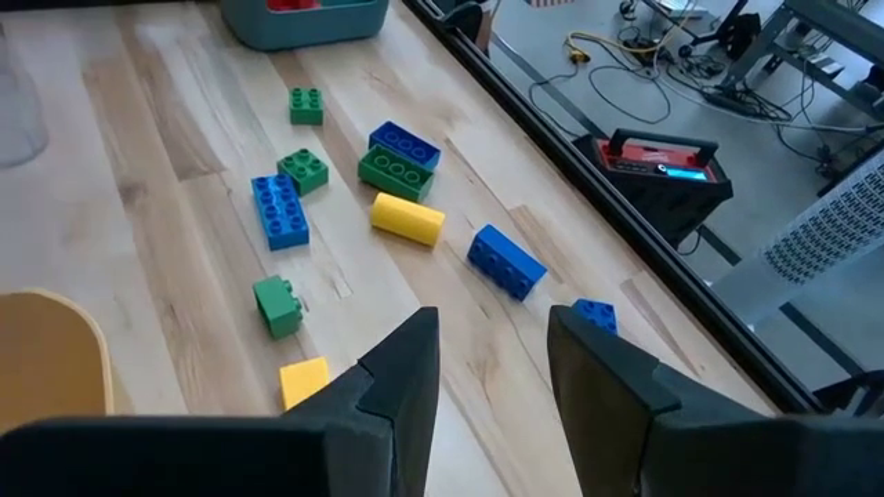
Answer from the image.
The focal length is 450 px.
Query: A scan reads the image's pixels row by row starting from the top. Which does it reach first, the long blue brick at <391, 137> or the blue block at <495, 256>?
Result: the long blue brick
Query: Tearing strips off a print of this image starting at its top, which of the blue block at <495, 256> or the long blue brick at <391, 137> is torn away first?
Result: the long blue brick
